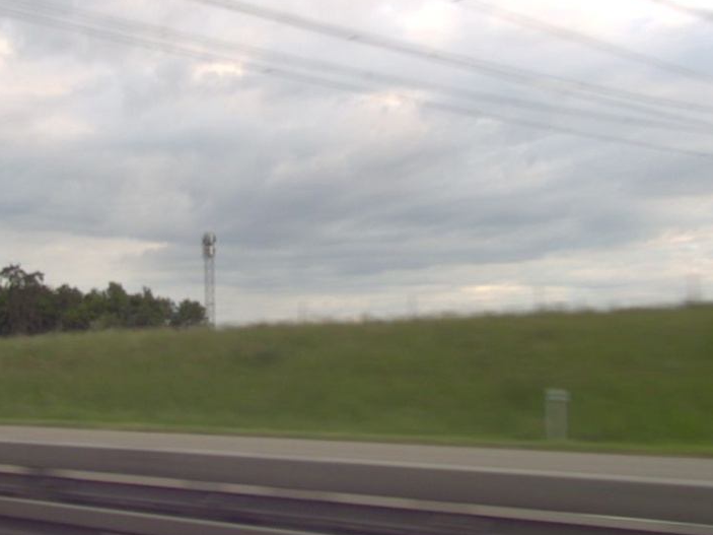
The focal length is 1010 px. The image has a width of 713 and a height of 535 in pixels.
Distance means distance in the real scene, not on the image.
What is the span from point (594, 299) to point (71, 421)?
1815 cm

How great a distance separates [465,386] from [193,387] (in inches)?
357

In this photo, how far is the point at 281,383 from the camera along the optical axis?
30037mm

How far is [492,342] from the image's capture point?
31018mm

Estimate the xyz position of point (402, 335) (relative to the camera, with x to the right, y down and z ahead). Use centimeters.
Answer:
(145, 227, 3502)

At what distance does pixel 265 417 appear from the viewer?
27.5 metres

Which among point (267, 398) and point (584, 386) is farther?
point (267, 398)

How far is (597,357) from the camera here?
27647 mm

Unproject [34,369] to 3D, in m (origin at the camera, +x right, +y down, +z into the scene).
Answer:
(-12.84, 3.88, 38.92)

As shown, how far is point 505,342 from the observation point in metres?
30.8

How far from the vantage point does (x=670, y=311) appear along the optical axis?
3432cm

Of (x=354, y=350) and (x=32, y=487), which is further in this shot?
(x=354, y=350)

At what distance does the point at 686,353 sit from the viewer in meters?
26.9

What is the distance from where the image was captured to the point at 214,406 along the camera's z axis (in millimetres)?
29420

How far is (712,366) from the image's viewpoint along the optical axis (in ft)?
84.8

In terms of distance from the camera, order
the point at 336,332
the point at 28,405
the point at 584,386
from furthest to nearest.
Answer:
the point at 336,332
the point at 28,405
the point at 584,386

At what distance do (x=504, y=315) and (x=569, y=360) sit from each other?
9064 millimetres

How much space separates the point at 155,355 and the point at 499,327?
13.1 m

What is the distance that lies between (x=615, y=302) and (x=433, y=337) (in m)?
6.79

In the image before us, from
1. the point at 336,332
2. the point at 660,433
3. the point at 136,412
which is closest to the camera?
the point at 660,433

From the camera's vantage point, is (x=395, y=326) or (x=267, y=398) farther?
(x=395, y=326)

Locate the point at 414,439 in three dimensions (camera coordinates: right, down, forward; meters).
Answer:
(1.28, 3.82, 23.34)

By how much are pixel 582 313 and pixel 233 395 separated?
12114 mm
